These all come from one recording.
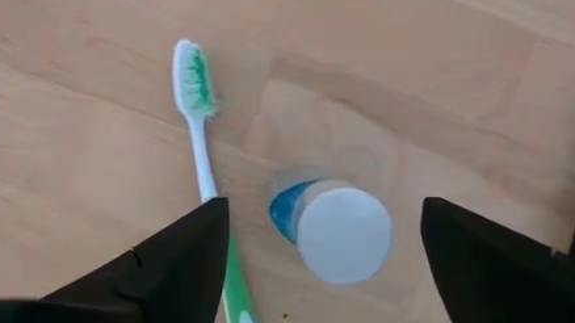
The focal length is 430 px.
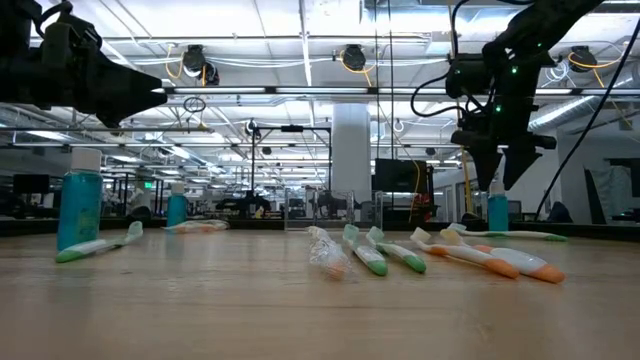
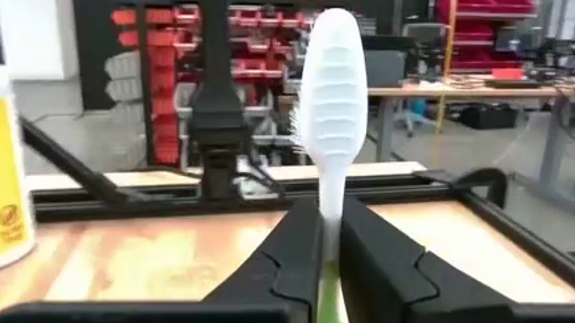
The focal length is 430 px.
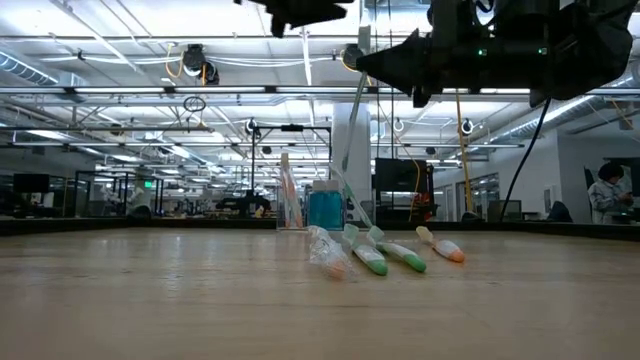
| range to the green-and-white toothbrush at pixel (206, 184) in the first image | 183 mm. |
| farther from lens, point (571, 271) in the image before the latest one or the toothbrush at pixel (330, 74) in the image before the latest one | Point (571, 271) in the image before the latest one. |
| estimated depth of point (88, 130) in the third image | 3659 mm. |
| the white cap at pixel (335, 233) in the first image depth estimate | 107 mm. |
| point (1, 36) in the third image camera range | 4584 mm. |
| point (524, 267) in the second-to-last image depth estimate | 487 mm. |
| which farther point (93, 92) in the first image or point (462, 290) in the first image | Point (93, 92) in the first image. |
